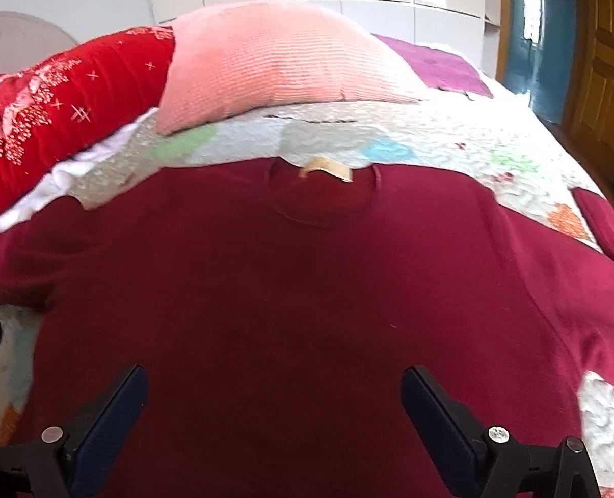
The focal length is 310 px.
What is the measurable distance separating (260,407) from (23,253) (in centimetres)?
26.2

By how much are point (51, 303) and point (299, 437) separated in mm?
205

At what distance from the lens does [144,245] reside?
0.732ft

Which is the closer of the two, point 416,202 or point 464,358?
point 464,358

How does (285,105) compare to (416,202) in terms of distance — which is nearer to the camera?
(416,202)

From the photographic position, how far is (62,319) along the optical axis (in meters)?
0.17

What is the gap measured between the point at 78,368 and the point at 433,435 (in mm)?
190

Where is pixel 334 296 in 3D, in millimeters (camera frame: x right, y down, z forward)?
(17, 28, 188)

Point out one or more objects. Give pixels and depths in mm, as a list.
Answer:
- tan label [327, 167]: 294 mm
- quilted bedspread [446, 143]: 349 mm
- maroon sweater [293, 301]: 185 mm
- ribbed pink pillow [277, 62]: 379 mm
- red quilt [28, 123]: 305 mm

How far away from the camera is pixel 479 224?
0.748 ft

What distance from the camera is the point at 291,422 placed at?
0.13 metres

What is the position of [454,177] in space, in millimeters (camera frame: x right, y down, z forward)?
(142, -70, 275)

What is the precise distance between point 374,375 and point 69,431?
0.14 metres

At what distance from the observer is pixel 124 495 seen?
9.6cm

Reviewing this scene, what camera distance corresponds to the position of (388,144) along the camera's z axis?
1.112 feet

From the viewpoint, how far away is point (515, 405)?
0.424ft

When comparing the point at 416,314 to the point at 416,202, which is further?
the point at 416,202

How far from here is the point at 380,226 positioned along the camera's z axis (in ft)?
0.77
